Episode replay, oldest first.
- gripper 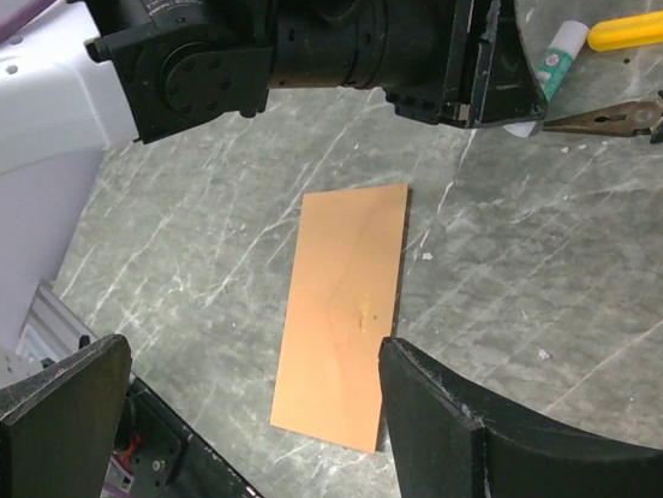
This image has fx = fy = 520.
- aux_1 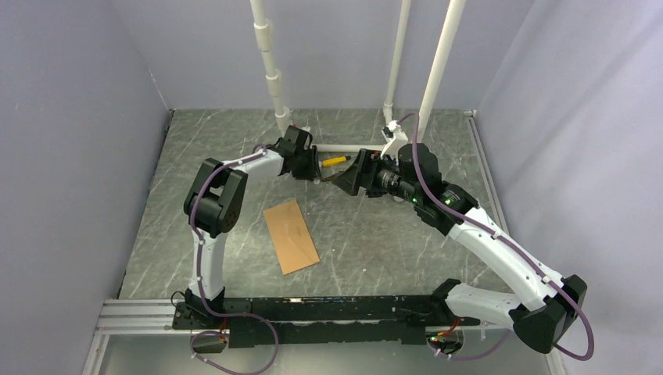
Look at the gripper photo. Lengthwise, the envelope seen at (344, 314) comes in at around 8.7 in.
